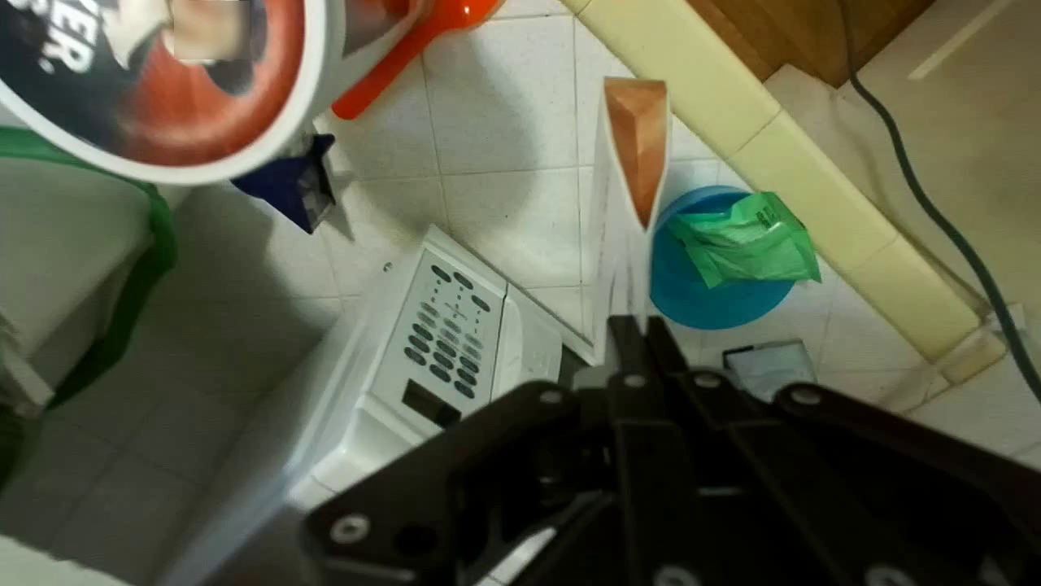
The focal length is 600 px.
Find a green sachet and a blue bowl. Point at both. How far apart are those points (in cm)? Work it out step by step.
Green sachet: pixel (746, 242), depth ≈ 43.8 cm
Blue bowl: pixel (717, 308), depth ≈ 49.3 cm
Difference in the image plane ≈ 4.9 cm
Depth difference = 49.3 - 43.8 = 5.5 cm
Total distance = √(difference in the image plane² + depth difference²) = √(4.9² + 5.5²) = 7.4 cm
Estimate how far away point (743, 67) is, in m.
0.416
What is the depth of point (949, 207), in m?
0.829
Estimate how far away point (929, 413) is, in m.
0.567
